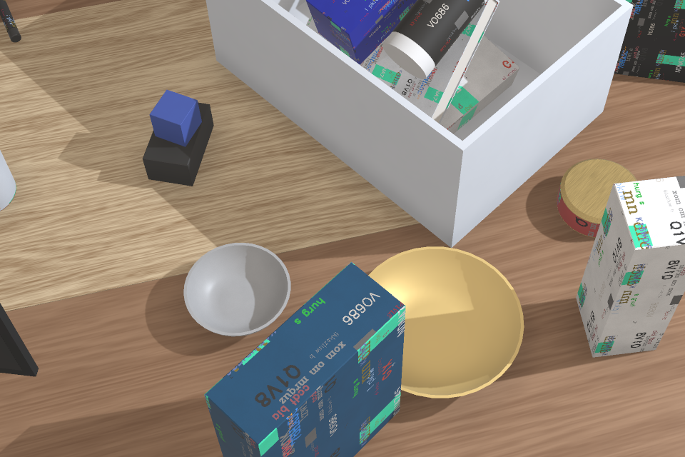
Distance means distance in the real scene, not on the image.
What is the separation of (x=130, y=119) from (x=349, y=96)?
0.966 ft

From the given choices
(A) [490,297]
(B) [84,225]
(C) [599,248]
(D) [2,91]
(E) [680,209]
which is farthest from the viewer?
(D) [2,91]

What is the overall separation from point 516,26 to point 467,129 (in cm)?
13.7

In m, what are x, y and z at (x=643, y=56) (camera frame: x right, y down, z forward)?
(0.347, -0.198, 1.233)

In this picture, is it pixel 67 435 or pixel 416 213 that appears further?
pixel 416 213

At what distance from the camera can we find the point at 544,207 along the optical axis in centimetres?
116.4

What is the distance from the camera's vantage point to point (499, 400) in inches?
41.00

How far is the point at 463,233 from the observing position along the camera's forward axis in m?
1.137

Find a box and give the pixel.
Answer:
(635, 267)

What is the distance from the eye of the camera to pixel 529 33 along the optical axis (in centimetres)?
123.1

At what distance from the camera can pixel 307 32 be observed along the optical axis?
1080 mm

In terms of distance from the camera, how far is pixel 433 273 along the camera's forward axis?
1.104 metres

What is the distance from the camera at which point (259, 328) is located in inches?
41.55

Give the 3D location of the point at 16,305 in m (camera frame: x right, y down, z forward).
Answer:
(-0.338, 0.080, 1.110)

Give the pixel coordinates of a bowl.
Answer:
[237,289]

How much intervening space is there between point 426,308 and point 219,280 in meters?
0.217

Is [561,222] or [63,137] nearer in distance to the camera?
[561,222]

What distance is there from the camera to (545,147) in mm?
1162

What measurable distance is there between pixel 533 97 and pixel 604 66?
0.468 ft
